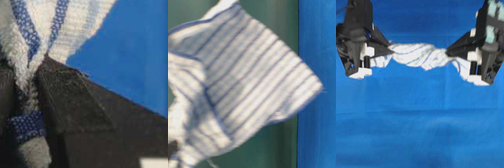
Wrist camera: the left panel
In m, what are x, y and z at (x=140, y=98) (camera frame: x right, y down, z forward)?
(0.014, 0.004, 0.129)

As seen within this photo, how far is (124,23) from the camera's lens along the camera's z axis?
0.467 m

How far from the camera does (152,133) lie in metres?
0.109

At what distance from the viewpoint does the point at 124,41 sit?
0.464 m

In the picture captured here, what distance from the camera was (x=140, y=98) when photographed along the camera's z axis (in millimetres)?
130

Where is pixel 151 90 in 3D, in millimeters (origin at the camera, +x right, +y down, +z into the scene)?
(16, 2, 123)

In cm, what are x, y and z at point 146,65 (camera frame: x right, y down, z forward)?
(5.6, -1.7, 46.1)

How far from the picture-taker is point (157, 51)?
1.529 ft

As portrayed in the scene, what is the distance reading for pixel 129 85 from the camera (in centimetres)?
13.9

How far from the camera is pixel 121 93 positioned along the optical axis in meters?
0.148

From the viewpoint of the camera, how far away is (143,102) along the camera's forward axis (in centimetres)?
12.7

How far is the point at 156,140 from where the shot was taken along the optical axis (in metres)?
0.106
